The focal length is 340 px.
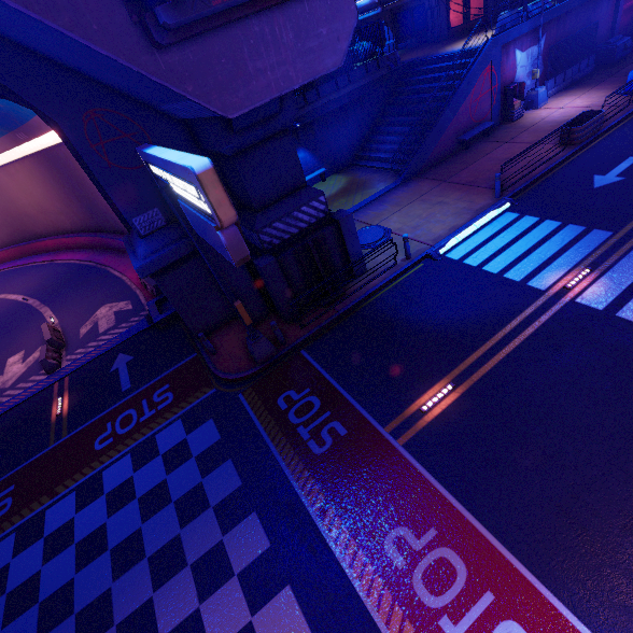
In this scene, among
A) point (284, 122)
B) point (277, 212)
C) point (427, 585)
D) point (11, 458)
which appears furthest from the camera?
point (11, 458)

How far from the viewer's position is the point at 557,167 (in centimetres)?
1632

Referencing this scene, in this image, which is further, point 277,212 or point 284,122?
point 277,212

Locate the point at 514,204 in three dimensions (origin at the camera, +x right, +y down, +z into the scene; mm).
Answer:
(8612, -4896, 15053)

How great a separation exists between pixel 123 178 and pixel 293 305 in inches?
274

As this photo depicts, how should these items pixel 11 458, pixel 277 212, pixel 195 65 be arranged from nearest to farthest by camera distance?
pixel 195 65
pixel 277 212
pixel 11 458

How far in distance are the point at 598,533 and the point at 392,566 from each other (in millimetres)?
3801

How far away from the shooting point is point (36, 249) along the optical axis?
112ft

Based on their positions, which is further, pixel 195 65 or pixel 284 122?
pixel 284 122

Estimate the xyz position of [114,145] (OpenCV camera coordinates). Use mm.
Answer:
(-6229, -5261, 10722)

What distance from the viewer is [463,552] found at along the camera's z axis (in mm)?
6592

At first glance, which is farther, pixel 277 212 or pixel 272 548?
pixel 277 212

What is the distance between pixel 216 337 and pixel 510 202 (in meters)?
13.9

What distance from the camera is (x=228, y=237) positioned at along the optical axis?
5231mm

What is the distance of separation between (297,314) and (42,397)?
12092 mm

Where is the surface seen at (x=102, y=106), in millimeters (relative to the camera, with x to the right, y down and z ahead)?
(-6270, -6171, 10211)

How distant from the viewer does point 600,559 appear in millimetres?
5941

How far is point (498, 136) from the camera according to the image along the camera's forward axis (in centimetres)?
2075

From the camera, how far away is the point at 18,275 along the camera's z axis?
104 feet

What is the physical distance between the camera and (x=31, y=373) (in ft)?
56.4

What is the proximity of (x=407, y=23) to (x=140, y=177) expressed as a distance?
30.0 meters

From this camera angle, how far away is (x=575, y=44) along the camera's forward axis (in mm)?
22395

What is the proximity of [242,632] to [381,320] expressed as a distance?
355 inches
